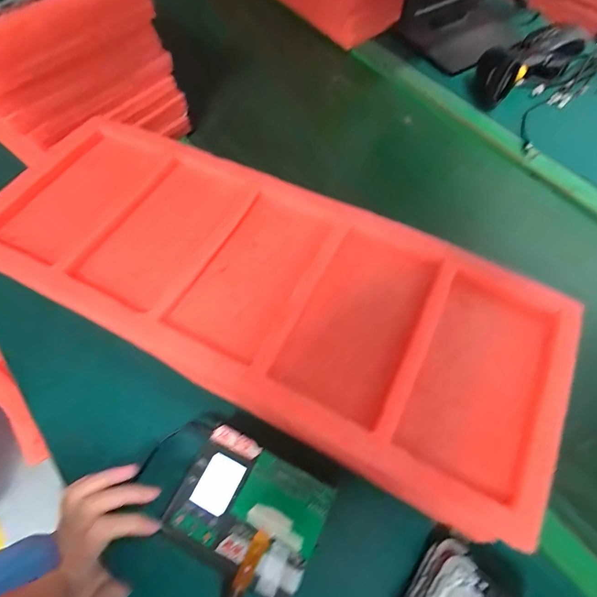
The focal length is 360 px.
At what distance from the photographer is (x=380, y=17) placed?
2.068ft

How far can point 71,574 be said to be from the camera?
27.2cm

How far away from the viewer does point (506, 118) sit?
0.649 meters

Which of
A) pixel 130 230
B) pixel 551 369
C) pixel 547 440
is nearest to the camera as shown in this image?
pixel 547 440

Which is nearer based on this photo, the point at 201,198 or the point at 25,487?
the point at 201,198

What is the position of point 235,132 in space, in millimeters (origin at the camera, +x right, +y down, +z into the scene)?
(-103, -271, 600)

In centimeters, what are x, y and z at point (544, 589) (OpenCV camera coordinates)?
(24.2, 28.6, 33.6)

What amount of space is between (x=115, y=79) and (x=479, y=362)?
1.669 feet

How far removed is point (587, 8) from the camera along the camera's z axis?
1.184m

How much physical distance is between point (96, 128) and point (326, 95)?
36.7cm

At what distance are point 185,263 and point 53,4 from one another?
0.920 feet

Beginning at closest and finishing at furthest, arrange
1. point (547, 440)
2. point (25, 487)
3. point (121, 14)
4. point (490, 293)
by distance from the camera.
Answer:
point (547, 440), point (490, 293), point (121, 14), point (25, 487)

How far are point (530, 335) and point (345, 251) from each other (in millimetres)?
173

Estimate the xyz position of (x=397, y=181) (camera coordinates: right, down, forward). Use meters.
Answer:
(0.149, -0.174, 0.541)

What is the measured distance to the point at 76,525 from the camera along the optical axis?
26.9cm

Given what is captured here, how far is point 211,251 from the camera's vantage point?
0.344 m

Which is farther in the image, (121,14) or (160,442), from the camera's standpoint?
(121,14)

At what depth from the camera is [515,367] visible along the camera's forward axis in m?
0.287

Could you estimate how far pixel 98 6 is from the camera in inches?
15.18

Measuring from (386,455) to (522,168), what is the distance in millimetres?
483

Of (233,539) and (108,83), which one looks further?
(108,83)

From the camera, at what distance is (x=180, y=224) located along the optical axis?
1.173 ft

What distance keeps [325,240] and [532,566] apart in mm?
392
